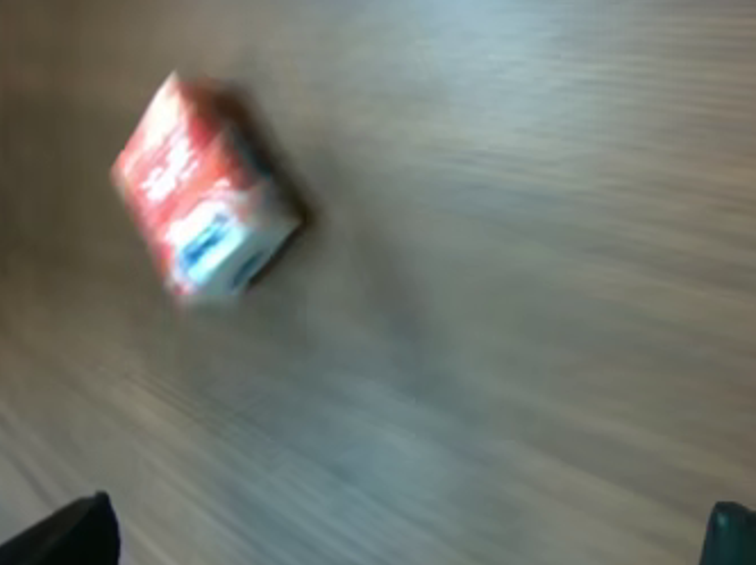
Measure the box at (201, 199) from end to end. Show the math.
True size ≈ 7.6 cm
Endpoints: (147, 112), (250, 277)
Apparent size = sqrt((250 - 147)^2 + (277 - 112)^2) = 195 px
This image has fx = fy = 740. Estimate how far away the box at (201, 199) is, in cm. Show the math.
Depth = focal length * true size / apparent size = 740 * 7.6 / 195 = 28.8 cm
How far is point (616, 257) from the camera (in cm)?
20.5
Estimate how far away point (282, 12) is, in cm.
27.4
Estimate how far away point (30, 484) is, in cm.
45.0
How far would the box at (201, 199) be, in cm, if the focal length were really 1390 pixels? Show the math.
Depth = focal length * true size / apparent size = 1390 * 7.6 / 195 = 54.2 cm
